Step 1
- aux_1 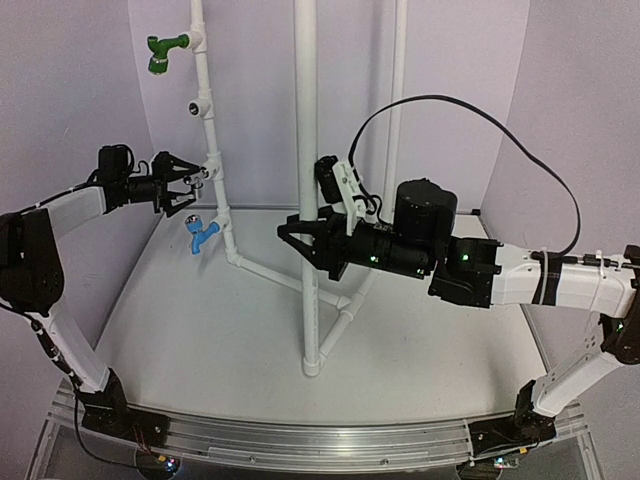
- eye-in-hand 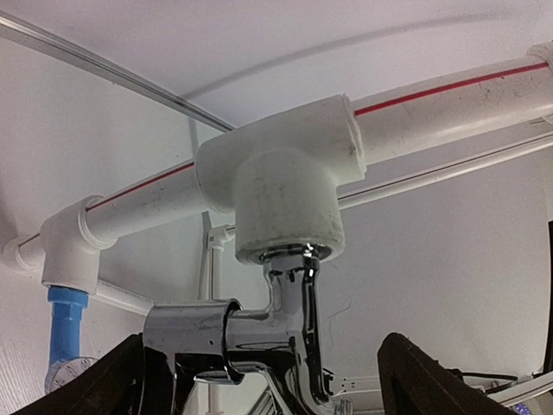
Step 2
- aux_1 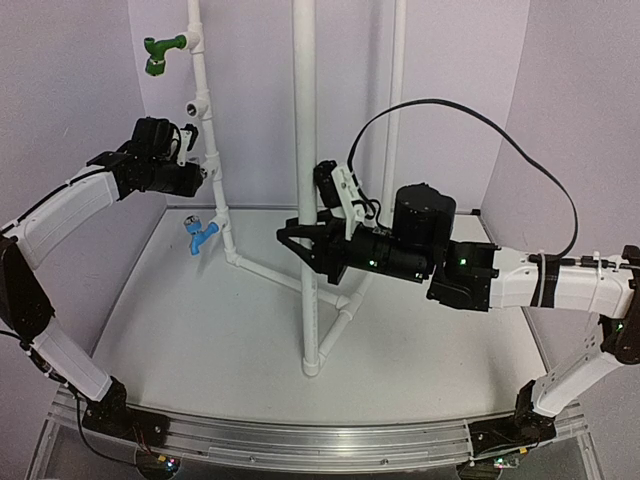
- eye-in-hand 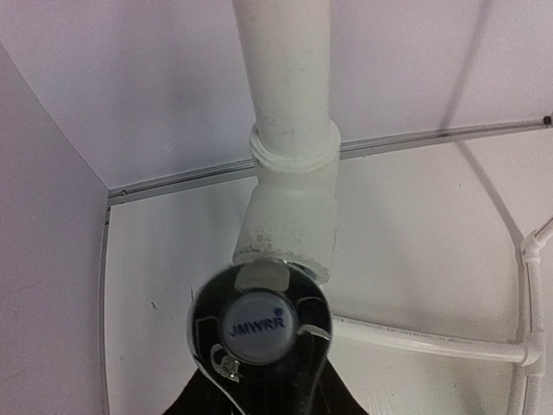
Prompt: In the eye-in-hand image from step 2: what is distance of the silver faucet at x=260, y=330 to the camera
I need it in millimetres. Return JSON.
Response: {"result_mm": 62}

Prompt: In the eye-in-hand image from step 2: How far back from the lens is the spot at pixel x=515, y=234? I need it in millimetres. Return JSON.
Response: {"result_mm": 396}

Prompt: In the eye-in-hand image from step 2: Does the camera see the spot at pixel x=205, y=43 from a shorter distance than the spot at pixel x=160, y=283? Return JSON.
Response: {"result": true}

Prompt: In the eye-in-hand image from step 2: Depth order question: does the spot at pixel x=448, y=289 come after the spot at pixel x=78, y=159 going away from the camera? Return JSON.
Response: {"result": false}

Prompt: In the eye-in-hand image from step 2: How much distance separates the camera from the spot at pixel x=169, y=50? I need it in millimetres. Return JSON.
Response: {"result_mm": 331}

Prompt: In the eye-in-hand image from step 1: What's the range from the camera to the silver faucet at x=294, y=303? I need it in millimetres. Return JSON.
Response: {"result_mm": 91}

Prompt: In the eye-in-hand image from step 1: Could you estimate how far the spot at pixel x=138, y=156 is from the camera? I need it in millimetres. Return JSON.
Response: {"result_mm": 439}

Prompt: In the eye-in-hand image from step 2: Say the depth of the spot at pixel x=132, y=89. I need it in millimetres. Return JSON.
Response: {"result_mm": 366}

